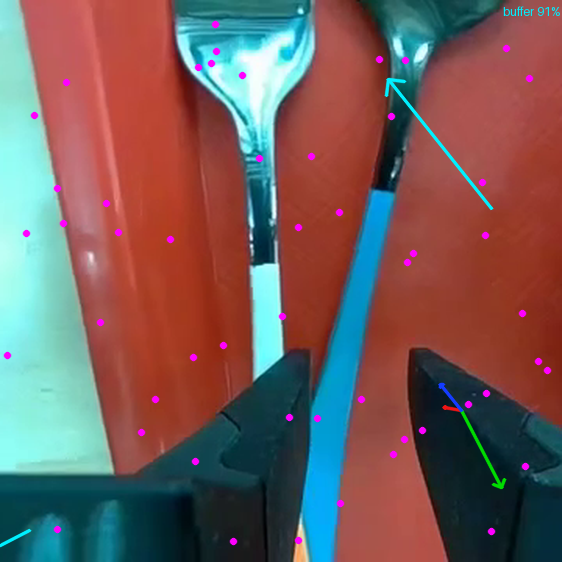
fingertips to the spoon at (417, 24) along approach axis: 16 mm
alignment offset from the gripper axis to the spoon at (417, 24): 10 mm to the right / 70 mm up
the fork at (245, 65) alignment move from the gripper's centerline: 24 mm to the left / 62 mm up
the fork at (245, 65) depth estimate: 99 mm
